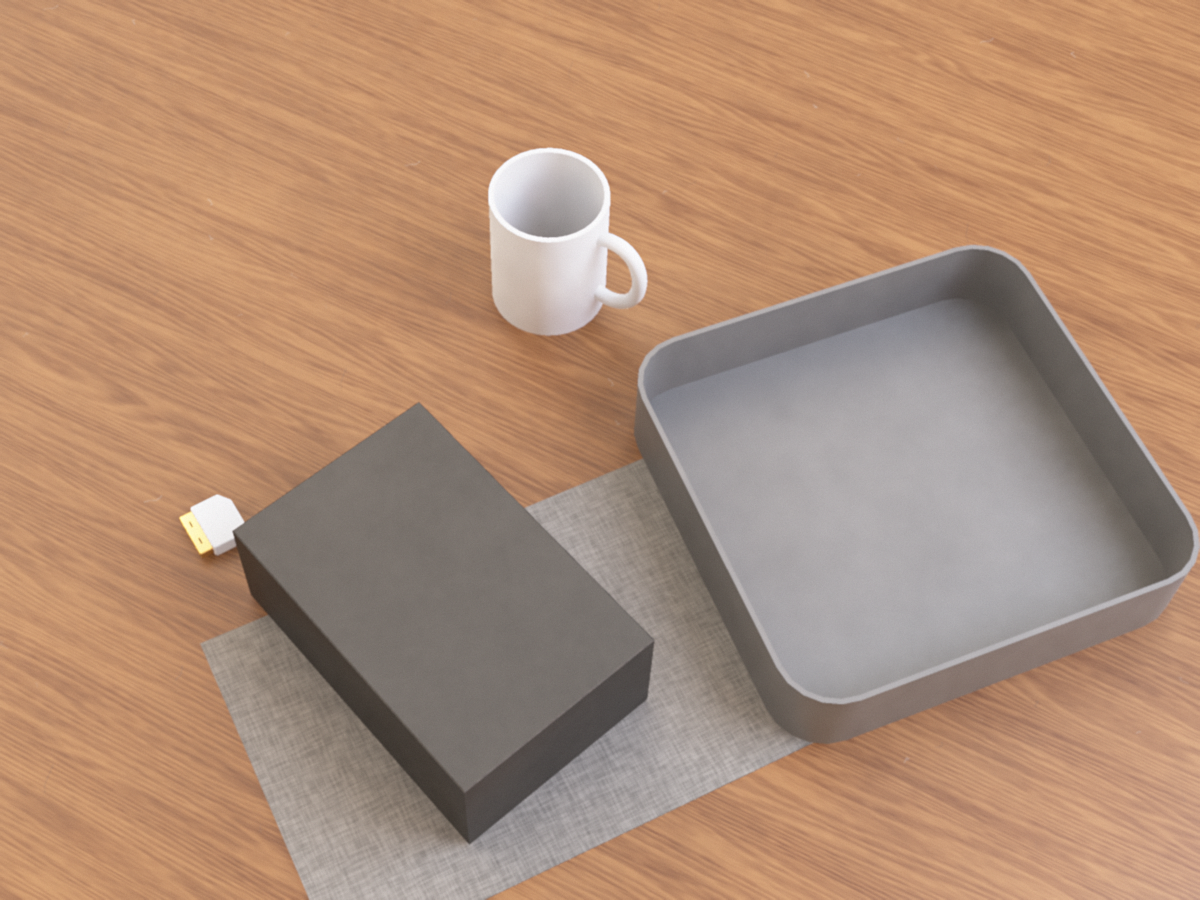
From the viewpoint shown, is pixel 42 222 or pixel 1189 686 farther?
pixel 42 222

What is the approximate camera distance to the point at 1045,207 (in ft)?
4.37

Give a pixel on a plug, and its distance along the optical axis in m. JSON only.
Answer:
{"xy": [212, 525], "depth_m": 1.153}

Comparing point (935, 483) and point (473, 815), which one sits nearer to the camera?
point (473, 815)

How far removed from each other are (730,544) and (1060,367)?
0.26 meters

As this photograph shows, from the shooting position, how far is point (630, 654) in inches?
40.60

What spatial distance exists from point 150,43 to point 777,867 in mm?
799

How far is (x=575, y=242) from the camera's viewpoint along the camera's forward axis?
1.17 metres

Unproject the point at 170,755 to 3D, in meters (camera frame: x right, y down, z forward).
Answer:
(-0.260, 0.185, 1.082)

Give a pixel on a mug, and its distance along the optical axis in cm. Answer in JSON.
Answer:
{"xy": [554, 267], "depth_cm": 119.0}

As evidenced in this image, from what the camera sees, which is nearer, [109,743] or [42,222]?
[109,743]

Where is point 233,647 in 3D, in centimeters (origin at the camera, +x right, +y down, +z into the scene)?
(-23.0, 12.4, 111.9)

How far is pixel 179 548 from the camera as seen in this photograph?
3.796 ft

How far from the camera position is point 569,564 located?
106.1cm

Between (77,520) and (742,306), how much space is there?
1.571 ft

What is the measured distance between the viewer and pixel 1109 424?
1.18 metres

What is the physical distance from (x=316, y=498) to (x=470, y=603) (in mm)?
118

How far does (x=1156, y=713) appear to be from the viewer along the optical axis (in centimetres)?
111.5

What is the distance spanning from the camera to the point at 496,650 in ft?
3.38
